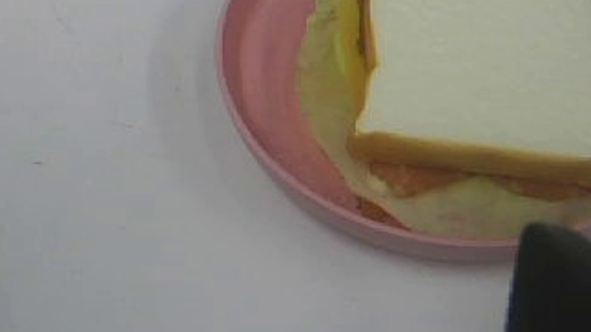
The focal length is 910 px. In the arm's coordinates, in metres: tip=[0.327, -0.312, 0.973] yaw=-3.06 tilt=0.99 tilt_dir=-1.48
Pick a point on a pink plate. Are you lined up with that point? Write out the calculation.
Pink plate: pixel (261, 44)
Where the gripper would land, going straight down: below the picture
Offset right in the picture ≈ 0.013 m
Offset up in the picture ≈ 0.218 m
Picture right, in the arm's axes = (cos(yaw), sin(yaw)) = (cos(-3.06), sin(-3.06)) = (-0.997, -0.082)
Picture up, in the arm's axes = (-sin(yaw), cos(yaw)) = (0.082, -0.997)
Move = offset right × picture right + offset up × picture up = 0.013 × (-0.997, -0.082) + 0.218 × (0.082, -0.997) = (0.005, -0.218) m
Target = tip + move = (0.327, -0.312) + (0.005, -0.218) = (0.332, -0.530) m
Length of the move = √(0.005² + (-0.218)²) = 0.218 m
Lined up (within 0.02 m)? 0.218 ≥ 0.02, so no
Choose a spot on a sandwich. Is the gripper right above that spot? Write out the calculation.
Sandwich: pixel (489, 64)
Where the gripper would land, going straight down: below the picture
Offset right in the picture ≈ 0.107 m
Offset up in the picture ≈ 0.174 m
Picture right, in the arm's axes = (cos(yaw), sin(yaw)) = (cos(-3.06), sin(-3.06)) = (-0.997, -0.082)
Picture up, in the arm's axes = (-sin(yaw), cos(yaw)) = (0.082, -0.997)
Move = offset right × picture right + offset up × picture up = 0.107 × (-0.997, -0.082) + 0.174 × (0.082, -0.997) = (-0.092, -0.182) m
Target = tip + move = (0.327, -0.312) + (-0.092, -0.182) = (0.235, -0.494) m
Length of the move = √((-0.092)² + (-0.182)²) = 0.204 m
Lined up (within 0.02 m)? 0.204 ≥ 0.02, so no
